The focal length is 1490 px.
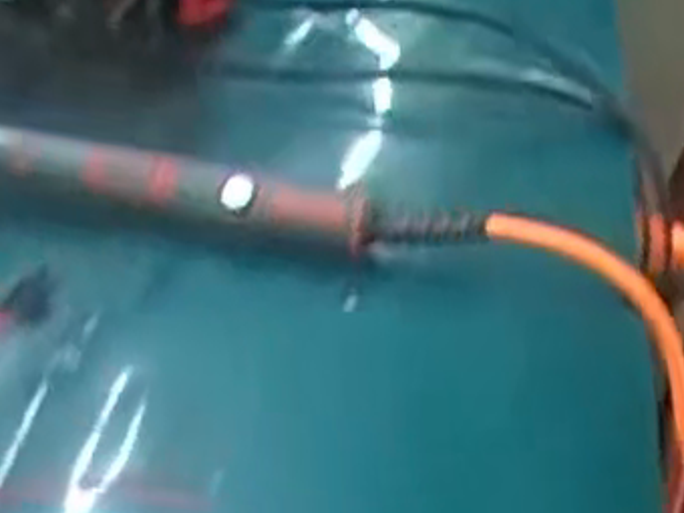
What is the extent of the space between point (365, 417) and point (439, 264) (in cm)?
6.2

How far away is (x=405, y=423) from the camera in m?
0.401

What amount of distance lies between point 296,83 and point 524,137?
0.083m

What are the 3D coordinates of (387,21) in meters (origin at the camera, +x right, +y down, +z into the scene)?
(0.017, -0.087, 0.554)

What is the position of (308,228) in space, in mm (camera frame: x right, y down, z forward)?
(-10, -8, 439)

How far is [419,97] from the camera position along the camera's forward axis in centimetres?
51.9

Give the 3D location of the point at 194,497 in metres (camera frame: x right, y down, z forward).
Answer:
(-0.036, 0.059, 0.363)

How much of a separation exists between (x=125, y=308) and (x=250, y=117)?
12.6 centimetres

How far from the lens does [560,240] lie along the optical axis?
431 millimetres

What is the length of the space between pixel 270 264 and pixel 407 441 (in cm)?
7.0

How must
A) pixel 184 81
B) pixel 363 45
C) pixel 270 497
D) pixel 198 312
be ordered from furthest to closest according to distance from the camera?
pixel 363 45 → pixel 184 81 → pixel 198 312 → pixel 270 497

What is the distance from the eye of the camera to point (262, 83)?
50.6cm

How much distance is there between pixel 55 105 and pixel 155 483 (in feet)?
0.641

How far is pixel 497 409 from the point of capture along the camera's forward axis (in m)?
0.410

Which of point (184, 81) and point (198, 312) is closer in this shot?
point (198, 312)

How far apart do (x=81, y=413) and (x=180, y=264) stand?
6.5cm

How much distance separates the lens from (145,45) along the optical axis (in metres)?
0.504

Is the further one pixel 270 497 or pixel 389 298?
pixel 389 298

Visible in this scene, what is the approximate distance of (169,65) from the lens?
0.501m

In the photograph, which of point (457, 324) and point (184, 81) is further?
point (184, 81)

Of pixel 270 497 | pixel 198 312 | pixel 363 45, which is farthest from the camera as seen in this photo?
pixel 363 45

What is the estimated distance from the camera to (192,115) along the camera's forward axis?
0.511m

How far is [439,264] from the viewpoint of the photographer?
0.440 meters
